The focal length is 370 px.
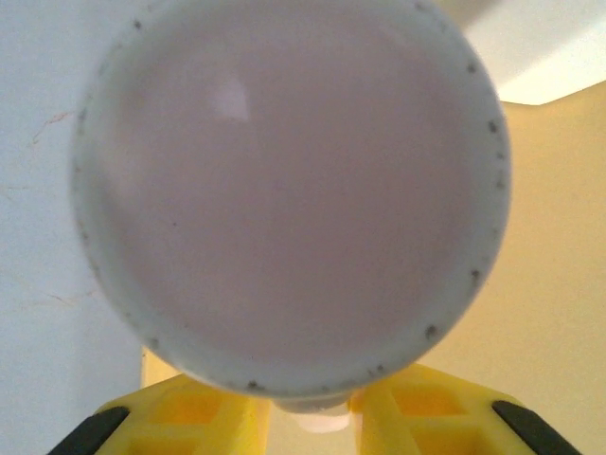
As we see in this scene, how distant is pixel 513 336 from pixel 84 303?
0.176m

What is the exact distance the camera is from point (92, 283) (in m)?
0.154

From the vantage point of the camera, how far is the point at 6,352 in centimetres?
15.8

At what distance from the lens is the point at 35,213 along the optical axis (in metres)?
0.152

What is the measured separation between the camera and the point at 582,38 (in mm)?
91

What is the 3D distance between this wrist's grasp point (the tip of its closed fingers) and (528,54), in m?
0.106

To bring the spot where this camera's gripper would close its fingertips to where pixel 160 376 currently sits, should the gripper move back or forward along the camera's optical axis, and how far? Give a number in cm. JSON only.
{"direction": "forward", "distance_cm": 5.4}

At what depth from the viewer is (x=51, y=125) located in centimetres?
14.8

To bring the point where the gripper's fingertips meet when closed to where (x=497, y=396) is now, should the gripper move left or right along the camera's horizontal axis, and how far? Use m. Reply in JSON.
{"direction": "right", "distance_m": 0.033}

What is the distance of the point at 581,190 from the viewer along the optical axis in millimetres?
142

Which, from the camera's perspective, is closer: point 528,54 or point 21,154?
point 528,54

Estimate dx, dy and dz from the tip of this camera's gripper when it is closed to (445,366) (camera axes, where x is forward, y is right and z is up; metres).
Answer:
(0.057, 0.056, -0.022)

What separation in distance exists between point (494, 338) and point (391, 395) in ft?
0.339

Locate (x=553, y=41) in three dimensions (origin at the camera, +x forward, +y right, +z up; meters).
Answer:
(0.097, 0.065, 0.049)

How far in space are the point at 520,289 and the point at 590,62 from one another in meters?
0.084

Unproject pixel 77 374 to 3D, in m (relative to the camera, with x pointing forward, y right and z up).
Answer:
(0.158, -0.097, -0.063)

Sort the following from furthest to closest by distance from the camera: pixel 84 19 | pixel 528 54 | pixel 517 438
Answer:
pixel 84 19 → pixel 528 54 → pixel 517 438

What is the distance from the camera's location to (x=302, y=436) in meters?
0.154

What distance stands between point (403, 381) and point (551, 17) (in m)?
0.093

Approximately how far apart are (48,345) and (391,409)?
157 mm

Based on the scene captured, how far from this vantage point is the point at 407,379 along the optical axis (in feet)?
0.233

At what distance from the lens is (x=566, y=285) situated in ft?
0.477

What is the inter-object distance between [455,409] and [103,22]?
0.172m

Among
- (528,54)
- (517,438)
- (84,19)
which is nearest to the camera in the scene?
(517,438)

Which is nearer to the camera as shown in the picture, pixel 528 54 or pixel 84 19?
pixel 528 54

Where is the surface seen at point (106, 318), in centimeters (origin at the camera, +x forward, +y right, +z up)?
(15.5, -8.3, -3.9)
